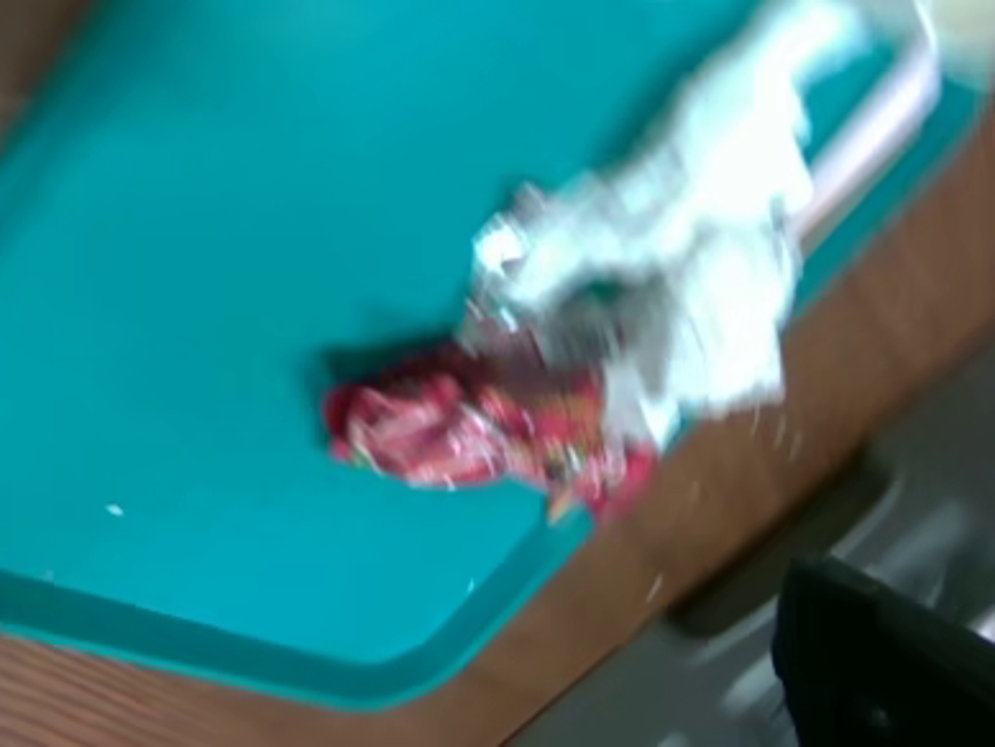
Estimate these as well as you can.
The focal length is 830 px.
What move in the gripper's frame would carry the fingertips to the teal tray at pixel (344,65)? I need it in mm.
12 mm to the left, 21 mm up, 187 mm forward

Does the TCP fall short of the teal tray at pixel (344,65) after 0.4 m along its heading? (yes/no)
no

